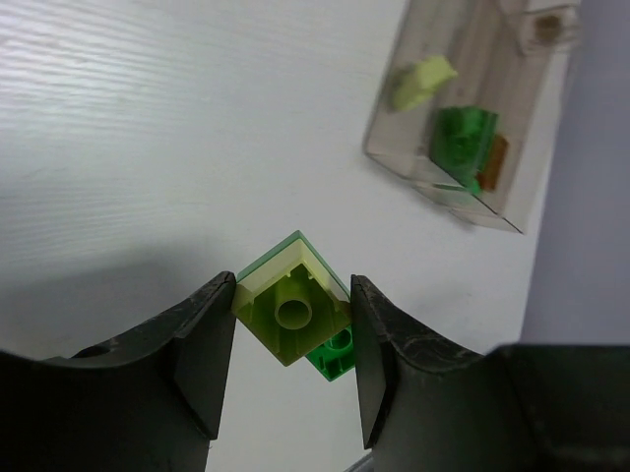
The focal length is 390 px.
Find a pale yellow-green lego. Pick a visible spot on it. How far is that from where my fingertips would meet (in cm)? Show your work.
Where the fingertips would meet: pixel (293, 283), depth ≈ 14.9 cm
Pale yellow-green lego: pixel (429, 74), depth ≈ 29.9 cm
Ahead = object depth - fingertip depth = 29.9 - 14.9 = 15.0 cm
Right of the fingertips ≈ 10.0 cm
Down from the fingertips ≈ -14.6 cm
Straight-line distance = √(ahead² + right² + down²) = √(15.0² + 10.0² + (-14.6)²) = 23.2 cm
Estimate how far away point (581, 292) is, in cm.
66.6
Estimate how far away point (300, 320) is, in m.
0.141
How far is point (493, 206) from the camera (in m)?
0.463
